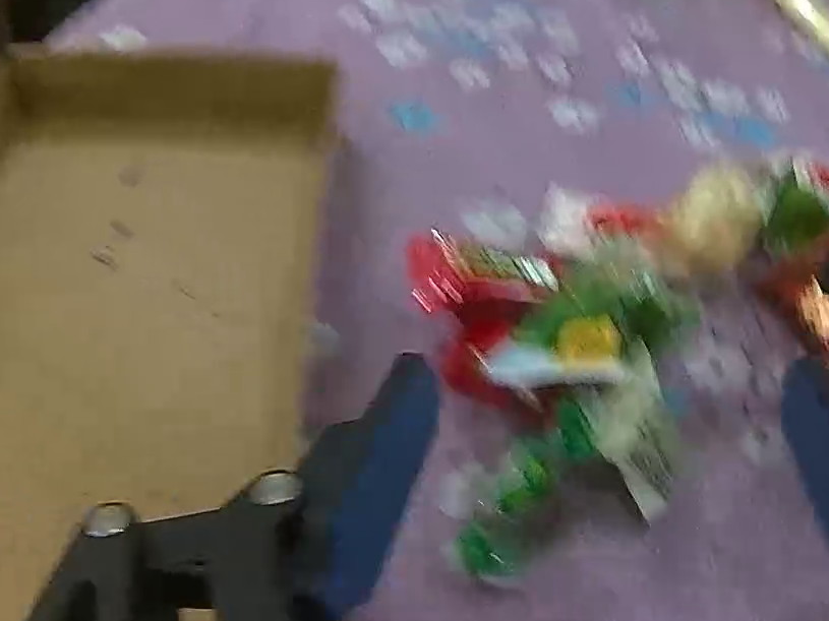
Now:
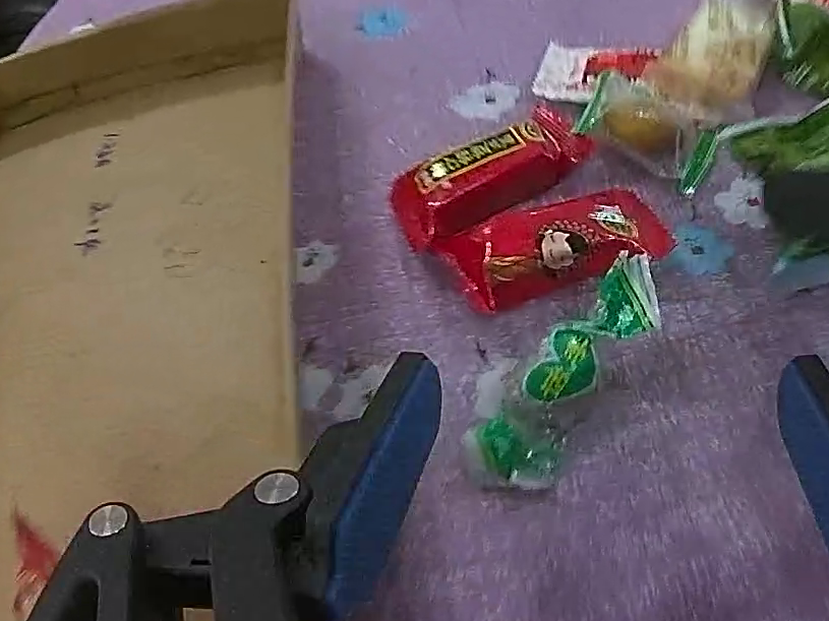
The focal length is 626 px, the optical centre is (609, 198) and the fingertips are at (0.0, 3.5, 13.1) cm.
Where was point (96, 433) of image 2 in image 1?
[90, 448]
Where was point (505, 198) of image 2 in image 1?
[502, 317]
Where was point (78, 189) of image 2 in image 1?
[102, 202]
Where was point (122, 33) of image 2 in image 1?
[169, 65]
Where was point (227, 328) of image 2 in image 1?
[232, 381]
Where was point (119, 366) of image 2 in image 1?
[123, 388]
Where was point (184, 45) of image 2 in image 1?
[225, 92]
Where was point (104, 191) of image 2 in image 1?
[127, 212]
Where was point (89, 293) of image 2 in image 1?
[99, 308]
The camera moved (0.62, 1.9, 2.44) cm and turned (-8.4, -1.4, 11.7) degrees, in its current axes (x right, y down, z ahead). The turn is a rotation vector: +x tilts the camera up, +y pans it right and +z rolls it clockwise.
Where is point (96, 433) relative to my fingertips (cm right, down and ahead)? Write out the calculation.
Same point in image 1: (90, 448)
Lens distortion: too large to triangulate
Estimated depth ≈ 13.2 cm
Right of the camera ≈ -15.6 cm
Down from the camera ≈ 7.2 cm
Offset = (right, down, depth) - fingertips = (-15.6, 7.2, 13.2) - (0.0, 3.5, 13.1) = (-15.6, 3.7, 0.1) cm
Between the fingers? no
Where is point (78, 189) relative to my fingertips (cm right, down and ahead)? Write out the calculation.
Same point in image 1: (102, 202)
Lens distortion: too large to triangulate
Estimated depth ≈ 19.2 cm
Right of the camera ≈ -22.2 cm
Down from the camera ≈ -0.4 cm
Offset = (right, down, depth) - fingertips = (-22.2, -0.4, 19.2) - (0.0, 3.5, 13.1) = (-22.2, -3.9, 6.1) cm
Between the fingers? no
